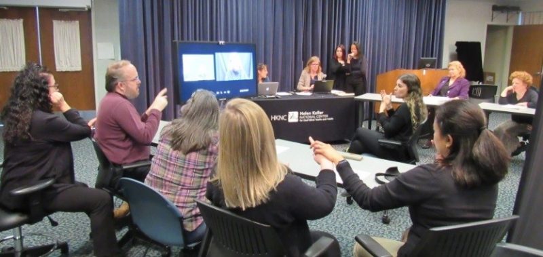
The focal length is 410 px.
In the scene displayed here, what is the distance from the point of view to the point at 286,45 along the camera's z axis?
6.67 metres

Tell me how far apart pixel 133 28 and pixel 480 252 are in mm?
4933

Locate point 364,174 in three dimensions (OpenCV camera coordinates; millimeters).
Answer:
(488, 241, 2139)

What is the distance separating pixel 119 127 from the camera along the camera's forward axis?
247cm

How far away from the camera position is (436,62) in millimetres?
8312

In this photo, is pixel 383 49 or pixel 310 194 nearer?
pixel 310 194

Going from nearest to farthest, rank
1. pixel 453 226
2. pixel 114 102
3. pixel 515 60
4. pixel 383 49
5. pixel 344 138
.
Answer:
pixel 453 226
pixel 114 102
pixel 344 138
pixel 383 49
pixel 515 60

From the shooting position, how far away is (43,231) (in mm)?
2801

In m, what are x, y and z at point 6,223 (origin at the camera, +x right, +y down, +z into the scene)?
(-1.27, 0.46, 1.96)

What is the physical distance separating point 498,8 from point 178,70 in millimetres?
8460

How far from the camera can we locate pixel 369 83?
7723mm

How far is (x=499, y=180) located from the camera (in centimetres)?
142

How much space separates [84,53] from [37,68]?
452 centimetres

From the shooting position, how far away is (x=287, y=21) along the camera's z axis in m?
6.60

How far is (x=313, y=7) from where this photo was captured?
687 centimetres

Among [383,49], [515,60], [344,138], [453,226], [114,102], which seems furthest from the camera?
[515,60]

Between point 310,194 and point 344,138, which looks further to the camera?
point 344,138

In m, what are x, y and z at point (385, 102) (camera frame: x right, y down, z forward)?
(1.06, -0.25, 3.79)

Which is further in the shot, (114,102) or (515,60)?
(515,60)

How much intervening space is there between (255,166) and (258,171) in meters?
0.02

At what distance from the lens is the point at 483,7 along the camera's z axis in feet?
30.2

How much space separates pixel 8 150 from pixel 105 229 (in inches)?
25.2

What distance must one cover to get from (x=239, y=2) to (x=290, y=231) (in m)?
5.19
